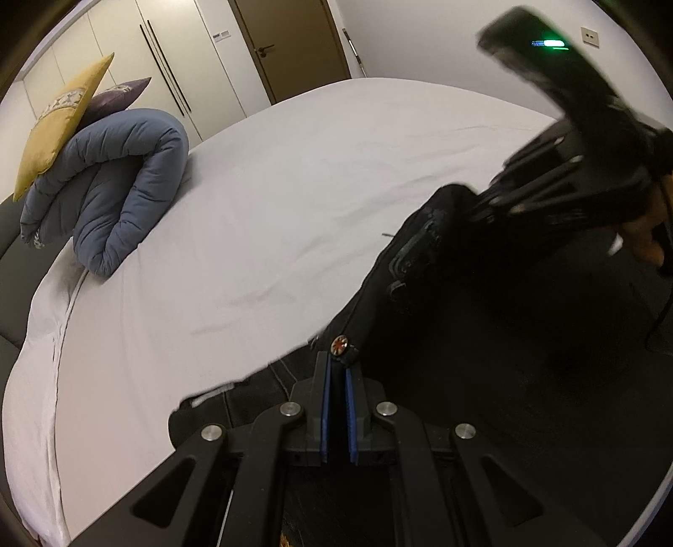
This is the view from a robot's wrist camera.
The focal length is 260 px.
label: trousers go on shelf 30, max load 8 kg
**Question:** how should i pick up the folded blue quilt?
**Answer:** scoop it from underneath with both arms

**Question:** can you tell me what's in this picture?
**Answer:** a gripper is working on a dark piece of clothing laid on a bed with a pale sheet, with a second gripper held at the right and a folded quilt and pillows at the back.

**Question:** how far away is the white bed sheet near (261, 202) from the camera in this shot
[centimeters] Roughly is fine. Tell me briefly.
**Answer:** Around 44 cm.

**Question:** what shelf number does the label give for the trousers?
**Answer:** shelf 30

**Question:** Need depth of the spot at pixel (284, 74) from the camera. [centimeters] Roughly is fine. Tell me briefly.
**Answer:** Around 206 cm.

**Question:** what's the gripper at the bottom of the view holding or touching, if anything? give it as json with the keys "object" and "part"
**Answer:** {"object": "black garment", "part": "waistband near the button"}

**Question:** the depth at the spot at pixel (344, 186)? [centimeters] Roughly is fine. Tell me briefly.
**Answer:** That's 40 cm.

